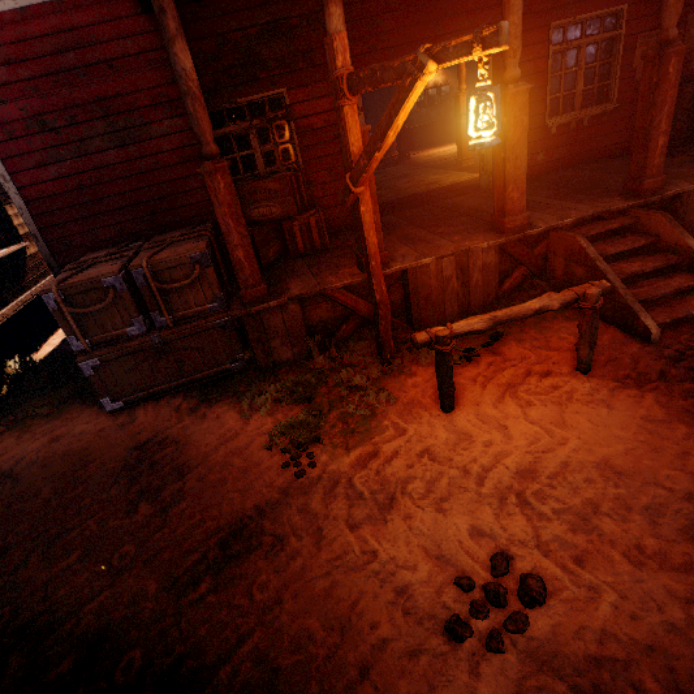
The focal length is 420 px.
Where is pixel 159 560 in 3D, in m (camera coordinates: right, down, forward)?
(-1.58, 1.79, 3.29)

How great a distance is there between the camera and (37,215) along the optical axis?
22.2ft

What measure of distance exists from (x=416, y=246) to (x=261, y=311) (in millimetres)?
2419

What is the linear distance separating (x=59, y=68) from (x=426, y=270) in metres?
6.10

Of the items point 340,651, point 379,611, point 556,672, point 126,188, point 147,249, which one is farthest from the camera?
point 126,188

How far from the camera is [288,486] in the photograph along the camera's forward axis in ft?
12.5

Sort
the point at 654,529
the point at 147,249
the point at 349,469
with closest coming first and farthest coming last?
1. the point at 654,529
2. the point at 349,469
3. the point at 147,249

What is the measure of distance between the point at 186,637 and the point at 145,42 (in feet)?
25.0

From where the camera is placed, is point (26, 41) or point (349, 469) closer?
point (349, 469)

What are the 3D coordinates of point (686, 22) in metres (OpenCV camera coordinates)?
(6.00, -5.73, 8.18)

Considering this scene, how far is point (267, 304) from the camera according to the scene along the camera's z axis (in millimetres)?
5300

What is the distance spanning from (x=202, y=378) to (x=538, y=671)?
4902 mm

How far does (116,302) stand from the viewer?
5.16 m

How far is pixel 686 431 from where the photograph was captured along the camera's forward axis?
11.8 ft

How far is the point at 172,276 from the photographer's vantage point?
207 inches

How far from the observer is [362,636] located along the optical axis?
8.32ft

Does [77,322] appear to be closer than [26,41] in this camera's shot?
Yes

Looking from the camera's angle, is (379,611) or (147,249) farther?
(147,249)

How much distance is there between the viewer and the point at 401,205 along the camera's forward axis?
8943 mm

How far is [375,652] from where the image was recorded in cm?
244

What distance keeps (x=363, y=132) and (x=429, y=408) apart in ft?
10.5

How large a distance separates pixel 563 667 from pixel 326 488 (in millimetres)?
2045

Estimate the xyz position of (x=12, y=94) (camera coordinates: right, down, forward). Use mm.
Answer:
(-4950, -3709, 6097)
